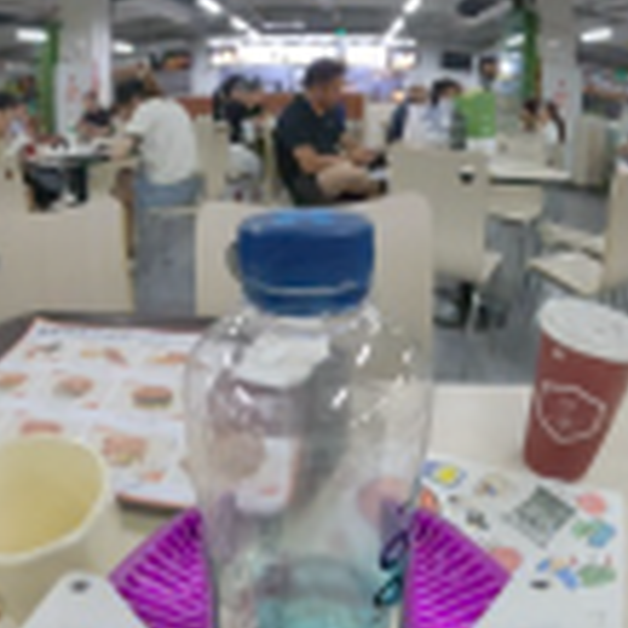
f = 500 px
[request] Is the red paper cup @ (579, 388) further back in the scene than the table @ (475, 423)?
[reply] no
[request] Is the cream cup @ (20, 527) further back in the scene than pixel (31, 555)?
[reply] yes
[request] Is pixel (423, 60) further back in the scene than pixel (221, 152)?
[reply] yes
[request] Is pixel (227, 463) further back in the scene than pixel (342, 25)?
[reply] no
